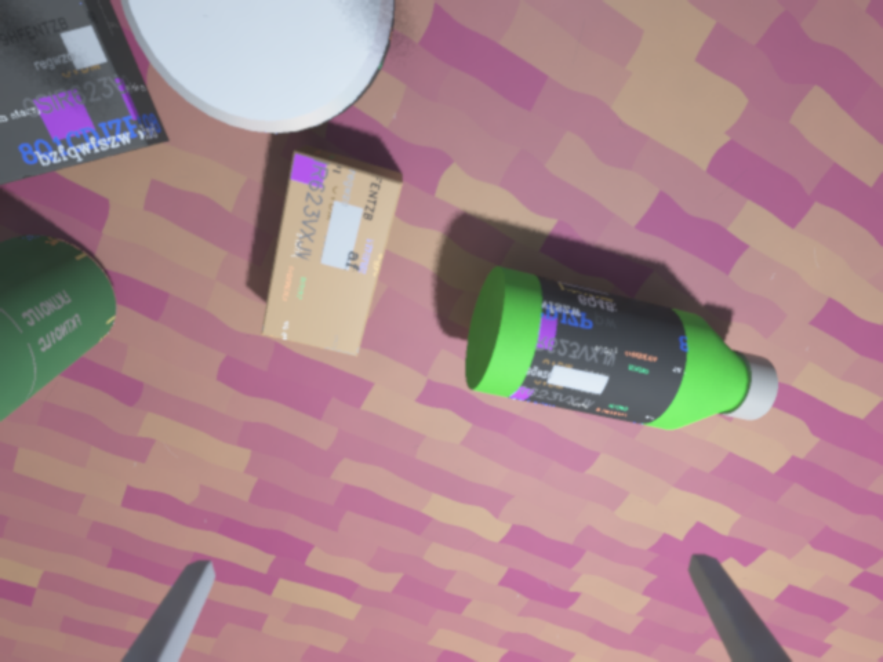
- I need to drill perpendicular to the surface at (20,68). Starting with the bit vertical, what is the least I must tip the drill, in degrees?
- 0 deg
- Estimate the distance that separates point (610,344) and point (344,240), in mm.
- 110 mm
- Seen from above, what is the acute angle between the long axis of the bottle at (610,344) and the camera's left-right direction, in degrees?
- 15 deg
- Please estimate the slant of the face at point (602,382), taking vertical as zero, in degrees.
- 87 deg
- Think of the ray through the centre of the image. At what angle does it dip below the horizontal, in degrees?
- 66 deg
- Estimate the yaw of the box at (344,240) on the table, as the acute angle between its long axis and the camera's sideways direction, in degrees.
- 73 deg
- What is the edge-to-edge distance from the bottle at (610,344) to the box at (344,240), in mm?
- 47 mm
